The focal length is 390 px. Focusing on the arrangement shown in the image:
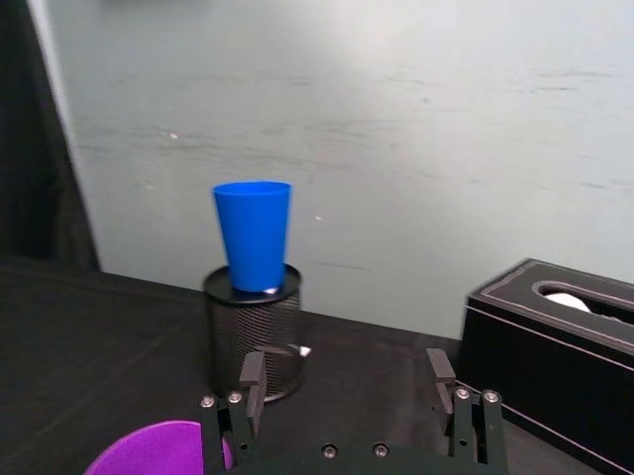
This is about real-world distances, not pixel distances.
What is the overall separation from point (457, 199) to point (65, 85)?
883 mm

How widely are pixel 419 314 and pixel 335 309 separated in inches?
6.57

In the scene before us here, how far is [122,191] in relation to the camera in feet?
2.991

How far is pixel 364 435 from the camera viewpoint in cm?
29.7

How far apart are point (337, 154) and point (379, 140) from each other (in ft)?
0.261

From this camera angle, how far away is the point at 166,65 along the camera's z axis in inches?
30.01

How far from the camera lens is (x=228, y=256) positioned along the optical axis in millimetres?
315

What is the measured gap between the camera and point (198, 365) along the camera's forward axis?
378 millimetres

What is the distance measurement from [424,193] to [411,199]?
2.4 cm

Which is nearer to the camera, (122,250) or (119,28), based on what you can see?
(119,28)

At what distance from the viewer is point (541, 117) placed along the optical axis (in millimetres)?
551

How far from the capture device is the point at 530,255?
61.4 cm

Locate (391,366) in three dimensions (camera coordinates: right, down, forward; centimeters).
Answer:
(7.3, 12.5, 37.8)

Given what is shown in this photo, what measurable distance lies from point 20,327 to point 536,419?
0.529 metres

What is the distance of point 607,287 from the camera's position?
332 mm

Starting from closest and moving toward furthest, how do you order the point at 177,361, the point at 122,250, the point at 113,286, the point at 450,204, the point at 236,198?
the point at 236,198 < the point at 177,361 < the point at 113,286 < the point at 450,204 < the point at 122,250

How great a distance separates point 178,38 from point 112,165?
34.3cm

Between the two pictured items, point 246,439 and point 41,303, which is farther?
point 41,303

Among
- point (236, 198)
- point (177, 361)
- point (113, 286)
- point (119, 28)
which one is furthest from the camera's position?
point (119, 28)

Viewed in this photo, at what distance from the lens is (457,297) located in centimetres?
68.2

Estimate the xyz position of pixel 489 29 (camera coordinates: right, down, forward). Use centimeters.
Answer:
(24.4, -29.4, 54.3)

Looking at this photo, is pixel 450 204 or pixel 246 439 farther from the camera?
pixel 450 204

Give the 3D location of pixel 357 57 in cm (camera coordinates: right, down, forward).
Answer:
(6.6, -29.0, 62.3)
